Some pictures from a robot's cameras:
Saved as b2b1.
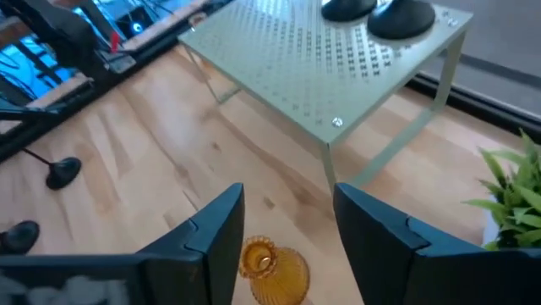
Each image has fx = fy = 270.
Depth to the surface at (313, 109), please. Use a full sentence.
Measured from the camera, the surface at (313, 109) is 10 inches away.
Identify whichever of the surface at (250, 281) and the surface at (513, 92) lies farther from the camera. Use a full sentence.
From the camera's viewpoint, the farther of the surface at (250, 281) and the surface at (513, 92) is the surface at (513, 92).
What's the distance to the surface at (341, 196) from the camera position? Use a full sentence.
In camera coordinates, the surface at (341, 196) has a depth of 4 inches.
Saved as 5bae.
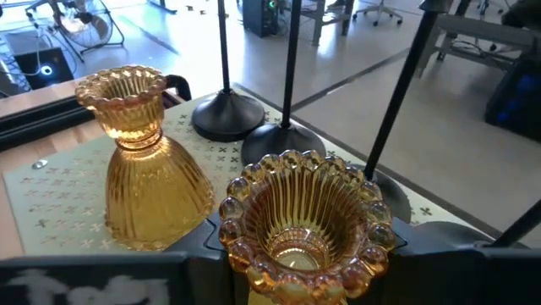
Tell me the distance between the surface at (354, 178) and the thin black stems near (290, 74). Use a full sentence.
The straight-line distance between the surface at (354, 178) and the thin black stems near (290, 74) is 5 inches.
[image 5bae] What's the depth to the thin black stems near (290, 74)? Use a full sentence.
Seen from the camera, the thin black stems near (290, 74) lies at a depth of 7 inches.
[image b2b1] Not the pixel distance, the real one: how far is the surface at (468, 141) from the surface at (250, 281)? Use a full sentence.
As the crow flies, the surface at (468, 141) to the surface at (250, 281) is 13 inches.
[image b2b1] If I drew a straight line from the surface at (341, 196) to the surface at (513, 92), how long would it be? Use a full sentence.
The segment joining the surface at (341, 196) and the surface at (513, 92) has a length of 67 inches.
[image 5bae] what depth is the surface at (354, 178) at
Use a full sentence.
The surface at (354, 178) is at a depth of 3 inches.
